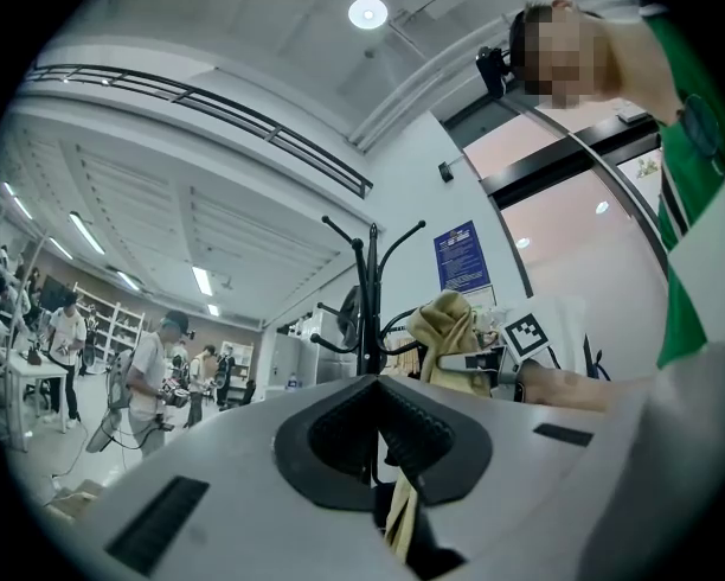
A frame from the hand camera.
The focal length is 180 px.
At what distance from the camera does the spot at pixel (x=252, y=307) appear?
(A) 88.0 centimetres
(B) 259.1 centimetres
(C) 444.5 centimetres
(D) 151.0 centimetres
(C) 444.5 centimetres
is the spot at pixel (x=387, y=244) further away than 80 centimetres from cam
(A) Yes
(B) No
(A) Yes
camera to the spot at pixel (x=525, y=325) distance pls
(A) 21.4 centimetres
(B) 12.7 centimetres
(A) 21.4 centimetres
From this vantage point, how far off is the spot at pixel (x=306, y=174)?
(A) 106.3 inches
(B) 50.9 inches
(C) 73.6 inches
(B) 50.9 inches
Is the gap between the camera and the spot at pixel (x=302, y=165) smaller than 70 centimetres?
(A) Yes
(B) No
(B) No
